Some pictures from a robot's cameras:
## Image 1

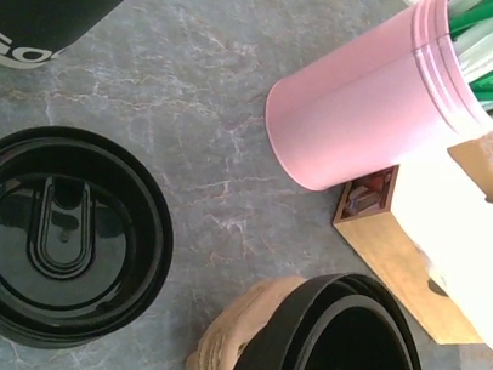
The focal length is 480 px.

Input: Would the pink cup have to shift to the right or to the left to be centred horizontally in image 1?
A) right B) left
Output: B
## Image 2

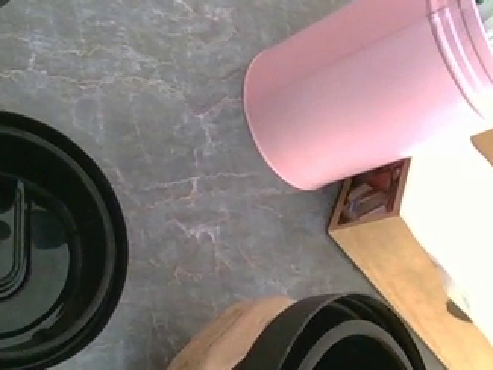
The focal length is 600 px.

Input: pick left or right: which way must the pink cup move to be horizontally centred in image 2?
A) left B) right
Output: A
